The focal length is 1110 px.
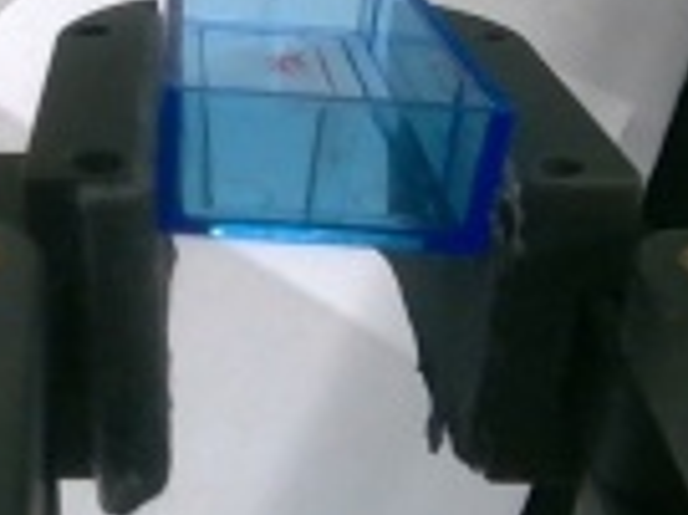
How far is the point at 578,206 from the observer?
0.091m

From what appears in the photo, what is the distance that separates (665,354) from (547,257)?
16 mm

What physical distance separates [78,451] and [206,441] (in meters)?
0.134

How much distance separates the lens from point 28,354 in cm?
6.8

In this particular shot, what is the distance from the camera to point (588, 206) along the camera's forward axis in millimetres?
91

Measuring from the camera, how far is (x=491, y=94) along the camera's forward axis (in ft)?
0.305

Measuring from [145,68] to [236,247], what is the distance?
0.487 feet

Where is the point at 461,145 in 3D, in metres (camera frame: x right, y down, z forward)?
(0.009, -0.009, 0.092)

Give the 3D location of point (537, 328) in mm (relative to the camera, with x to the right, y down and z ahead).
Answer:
(16, 6, 94)

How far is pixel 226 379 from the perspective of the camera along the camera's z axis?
23.2cm

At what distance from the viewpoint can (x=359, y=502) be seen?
227 millimetres

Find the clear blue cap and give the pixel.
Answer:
(313, 99)

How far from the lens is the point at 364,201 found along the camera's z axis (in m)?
0.094

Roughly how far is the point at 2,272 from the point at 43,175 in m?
0.012

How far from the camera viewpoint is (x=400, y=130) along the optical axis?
9.2 cm
